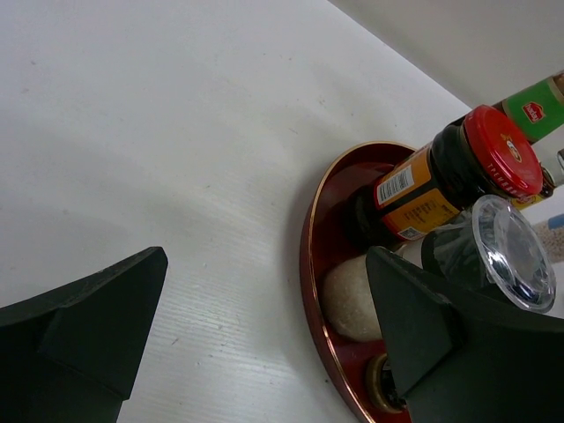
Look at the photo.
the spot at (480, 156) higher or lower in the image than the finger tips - higher
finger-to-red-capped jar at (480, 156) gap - 145 mm
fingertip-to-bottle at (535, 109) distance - 236 mm
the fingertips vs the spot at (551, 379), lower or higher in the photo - higher
